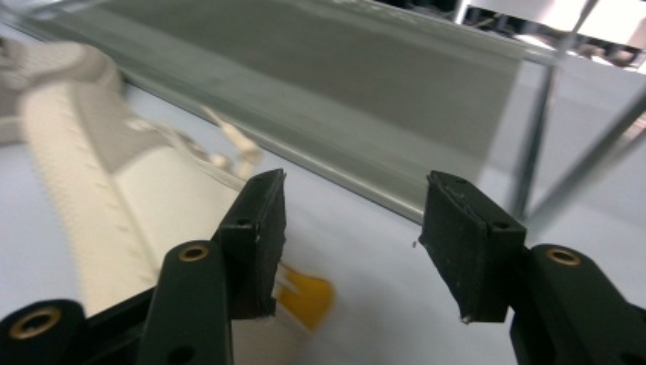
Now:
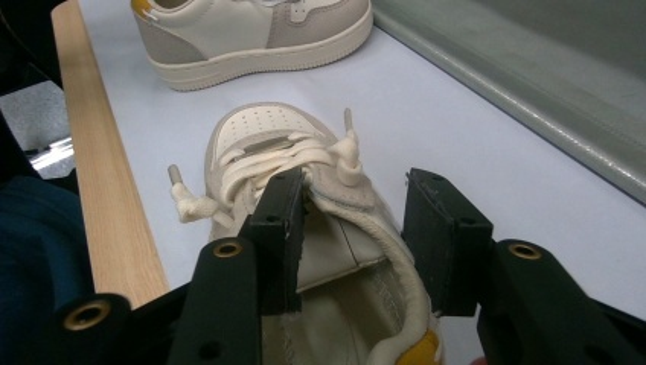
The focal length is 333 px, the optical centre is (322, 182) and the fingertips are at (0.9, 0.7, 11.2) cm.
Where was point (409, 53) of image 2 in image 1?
[164, 105]
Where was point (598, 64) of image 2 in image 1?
[312, 95]
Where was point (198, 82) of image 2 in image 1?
out of view
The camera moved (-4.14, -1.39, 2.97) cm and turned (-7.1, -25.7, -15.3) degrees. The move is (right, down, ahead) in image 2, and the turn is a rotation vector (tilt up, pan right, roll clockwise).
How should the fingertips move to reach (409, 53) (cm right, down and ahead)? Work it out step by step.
Match in image 1: (164, 105)
Lens distortion: small
With the camera's turn undone = (164, 105) rotated by (7.1, 25.7, 15.3) degrees = (349, 50)
Disparity in x = 349 - 409 = -60 px
Pixels from centre = 349 - 322 = 27 px
Depth = (focal length * move right - pixels from centre * move ahead) / disparity = (333 * (-4.14) - 27 * 2.97) / (-60) = (-1378.62 - 80.19) / (-60) = -1458.81 / (-60) = 24.3 cm
Right of the camera = (x - centre x) * depth / focal length = (409 - 322) * 24.3 / 333 = 6.3 cm
Down from the camera = (y - centre y) * depth / focal length = (53 - 182) * 24.3 / 333 = -9.4 cm
Offset = (right, down, depth) - fingertips = (6.3, -9.4, 24.3) - (0.9, 0.7, 11.2) = (5.4, -10.1, 13.1) cm
If I closed now, would that point be between the fingertips? no
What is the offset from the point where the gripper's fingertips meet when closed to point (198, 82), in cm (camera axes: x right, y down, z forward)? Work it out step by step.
Match in image 1: out of view, so can't triangulate
Estimated depth ~ 23.1 cm
Right of the camera = (x - centre x) * depth / focal length = (198 - 322) * 23.1 / 333 = -8.6 cm
Down from the camera = (y - centre y) * depth / focal length = (82 - 182) * 23.1 / 333 = -6.9 cm
Offset = (right, down, depth) - fingertips = (-8.6, -6.9, 23.1) - (0.9, 0.7, 11.2) = (-9.5, -7.6, 11.9) cm
If I closed now, would that point be between the fingertips? no
